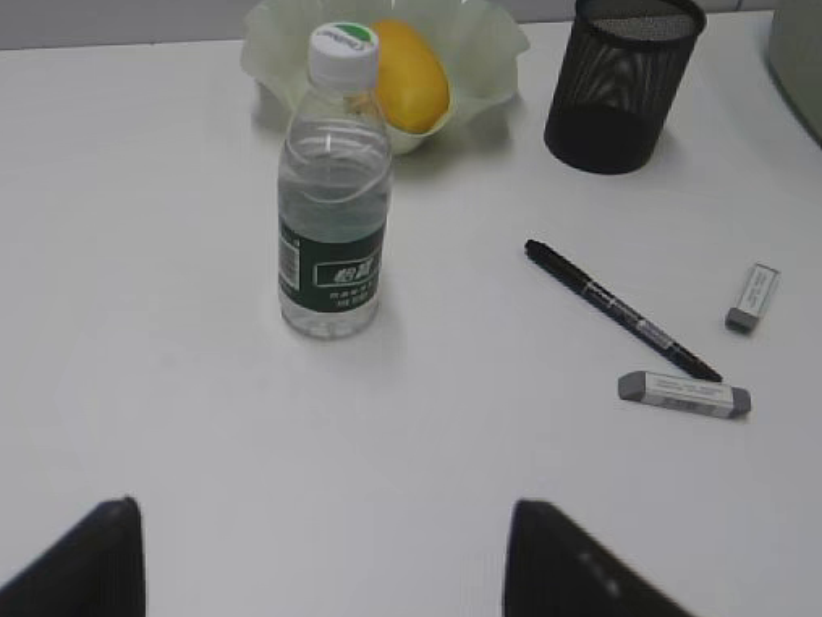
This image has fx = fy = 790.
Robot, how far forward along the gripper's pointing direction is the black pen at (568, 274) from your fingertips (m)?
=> 0.376
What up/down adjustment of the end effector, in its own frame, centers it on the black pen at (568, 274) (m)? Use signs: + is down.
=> +0.061
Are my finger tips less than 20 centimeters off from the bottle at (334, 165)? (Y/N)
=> N
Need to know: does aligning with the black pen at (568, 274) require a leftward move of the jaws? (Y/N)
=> N
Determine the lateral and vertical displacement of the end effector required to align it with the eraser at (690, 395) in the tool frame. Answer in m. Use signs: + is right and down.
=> (+0.202, +0.104)
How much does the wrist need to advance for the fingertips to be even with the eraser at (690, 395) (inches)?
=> 11.5
